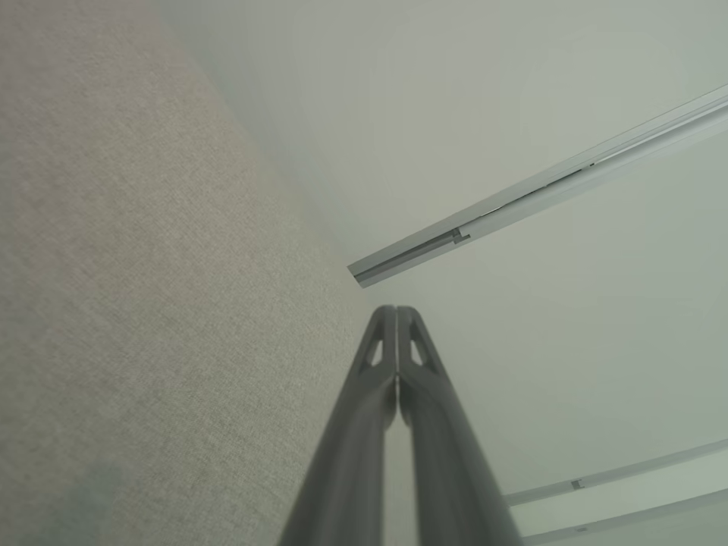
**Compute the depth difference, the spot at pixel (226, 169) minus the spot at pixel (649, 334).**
-19.8 inches

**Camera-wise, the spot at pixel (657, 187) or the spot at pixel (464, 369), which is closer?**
The spot at pixel (657, 187)

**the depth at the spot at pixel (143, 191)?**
8.8 inches

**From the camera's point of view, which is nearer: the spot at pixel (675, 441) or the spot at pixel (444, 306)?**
The spot at pixel (444, 306)

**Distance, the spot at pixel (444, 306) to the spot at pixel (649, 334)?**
19.9 inches

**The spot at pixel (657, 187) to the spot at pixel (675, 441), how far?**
33.4 inches

